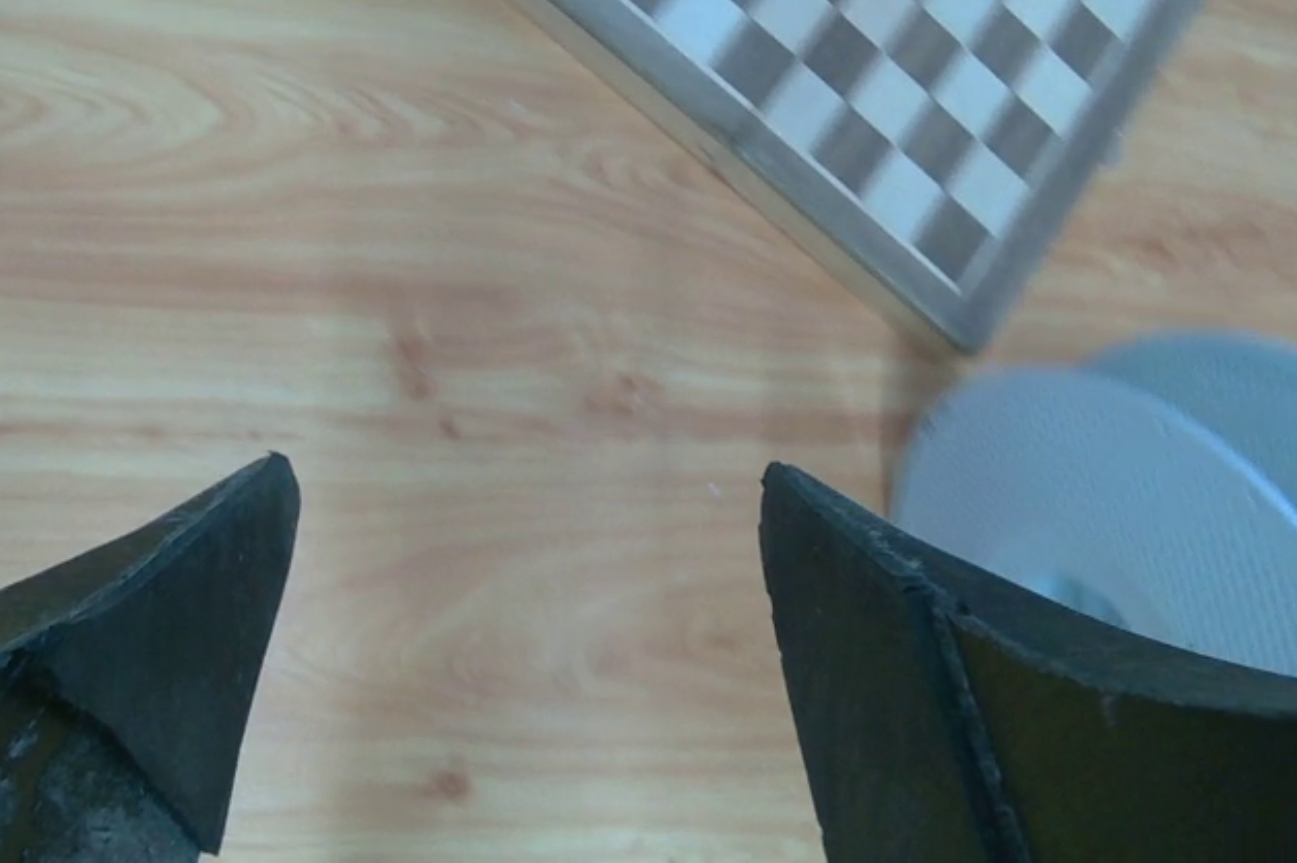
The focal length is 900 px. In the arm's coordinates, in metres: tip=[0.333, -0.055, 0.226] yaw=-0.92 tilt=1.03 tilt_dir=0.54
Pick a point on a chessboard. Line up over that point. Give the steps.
Chessboard: pixel (891, 36)
Where the gripper would land: (426, 483)
Offset right in the image ≈ 0.196 m
Offset up in the image ≈ 0.199 m
Image right, in the arm's axes = (cos(yaw), sin(yaw)) = (cos(-0.92), sin(-0.92)) = (0.606, -0.796)
Image up, in the arm's axes = (-sin(yaw), cos(yaw)) = (0.796, 0.606)
Move = offset right × image right + offset up × image up = 0.196 × (0.606, -0.796) + 0.199 × (0.796, 0.606) = (0.277, -0.035) m
New position = tip + move = (0.333, -0.055) + (0.277, -0.035) = (0.610, -0.090) m
Distance to move = √(0.277² + (-0.035)²) = 0.279 m
Lined up to begin with (within 0.02 m)? 0.279 ≥ 0.02, so no
